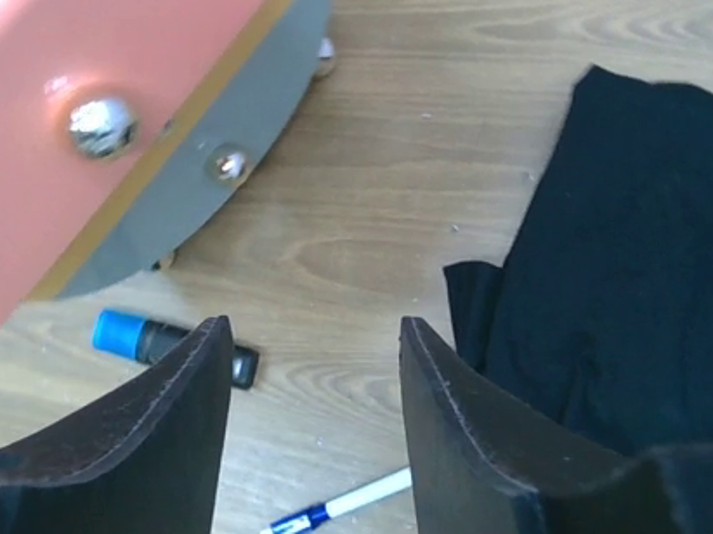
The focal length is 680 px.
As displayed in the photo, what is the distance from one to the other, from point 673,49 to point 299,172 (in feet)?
0.707

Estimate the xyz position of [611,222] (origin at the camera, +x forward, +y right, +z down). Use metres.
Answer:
(0.327, 0.122, -0.021)

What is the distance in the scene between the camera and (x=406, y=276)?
1.250 feet

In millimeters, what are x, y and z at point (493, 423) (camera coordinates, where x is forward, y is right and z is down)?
(88, 17, 20)

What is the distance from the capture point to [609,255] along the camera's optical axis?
1.075 ft

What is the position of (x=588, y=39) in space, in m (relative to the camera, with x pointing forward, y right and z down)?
(0.368, 0.127, -0.124)

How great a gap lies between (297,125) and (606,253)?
193mm

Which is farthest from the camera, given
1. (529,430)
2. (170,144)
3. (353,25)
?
(353,25)

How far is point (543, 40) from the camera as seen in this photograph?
1.230 ft

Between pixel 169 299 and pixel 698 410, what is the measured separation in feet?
0.972

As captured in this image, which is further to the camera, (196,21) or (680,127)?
(680,127)

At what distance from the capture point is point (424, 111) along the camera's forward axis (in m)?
0.389

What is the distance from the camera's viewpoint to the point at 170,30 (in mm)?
204

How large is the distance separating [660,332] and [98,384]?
1.069 ft

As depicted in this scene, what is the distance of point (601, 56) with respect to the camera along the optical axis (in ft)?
1.198

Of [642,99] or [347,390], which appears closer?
[642,99]

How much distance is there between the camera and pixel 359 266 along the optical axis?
1.277 ft

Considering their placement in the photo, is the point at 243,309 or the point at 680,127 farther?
the point at 243,309

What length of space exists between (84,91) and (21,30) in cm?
2.5

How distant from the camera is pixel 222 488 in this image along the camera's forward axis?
396mm

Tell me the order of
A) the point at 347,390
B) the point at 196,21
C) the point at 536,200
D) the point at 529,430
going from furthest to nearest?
1. the point at 347,390
2. the point at 536,200
3. the point at 196,21
4. the point at 529,430

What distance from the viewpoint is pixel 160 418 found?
0.093m

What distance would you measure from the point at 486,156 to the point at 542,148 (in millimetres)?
30
